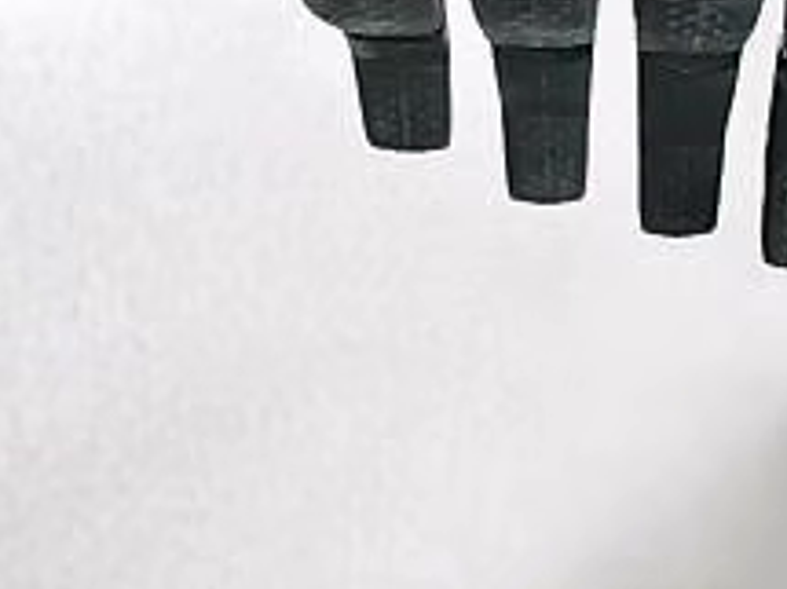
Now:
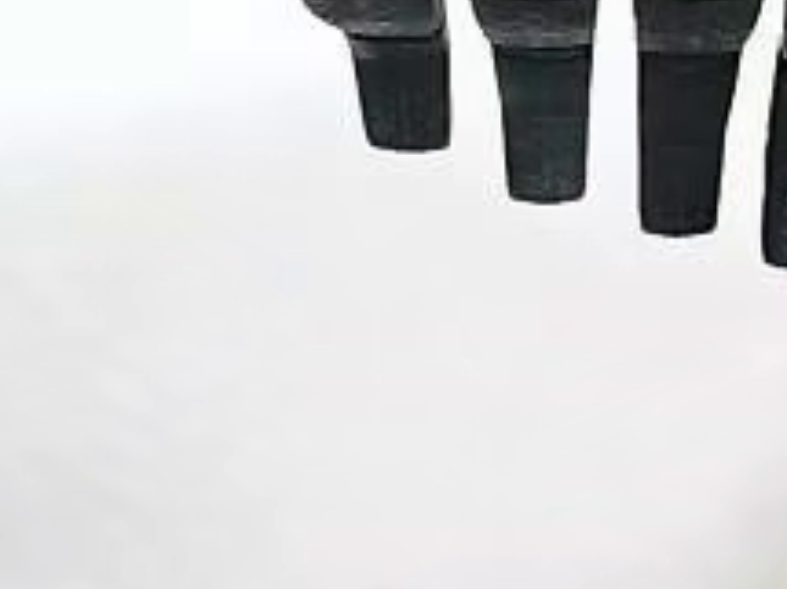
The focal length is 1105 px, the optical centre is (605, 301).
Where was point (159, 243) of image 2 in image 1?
[35, 298]
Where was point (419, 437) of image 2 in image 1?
[270, 505]
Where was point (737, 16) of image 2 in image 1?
on the gripper
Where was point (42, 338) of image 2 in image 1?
out of view
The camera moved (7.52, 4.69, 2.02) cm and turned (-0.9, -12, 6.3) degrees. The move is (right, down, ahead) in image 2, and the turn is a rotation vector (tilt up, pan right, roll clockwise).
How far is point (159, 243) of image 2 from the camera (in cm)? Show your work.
Match in image 1: (35, 298)
Lens distortion: small
Without the rotation = (35, 298) rotated by (0.9, 12, -6.3) degrees = (305, 327)
Shift in x = 305 − 159 = 146 px
Pixels from centre = 305 − 605 = -300 px
Depth = (focal length × move right − pixels from centre × move ahead) ÷ shift = (1105 × 7.52 − (-300) × 2.02) ÷ 146 = (8309.6 − (-606)) ÷ 146 = 8915.6 ÷ 146 = 61.1 cm
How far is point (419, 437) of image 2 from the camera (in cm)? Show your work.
Match in image 1: (270, 505)
Lens distortion: small
Without the rotation = (270, 505) rotated by (0.9, 12, -6.3) degrees = (533, 501)
Shift in x = 533 − 419 = 114 px
Pixels from centre = 533 − 605 = -72 px
Depth = (focal length × move right − pixels from centre × move ahead) ÷ shift = (1105 × 7.52 − (-72) × 2.02) ÷ 114 = (8309.6 − (-145.44)) ÷ 114 = 8455.04 ÷ 114 = 74.2 cm
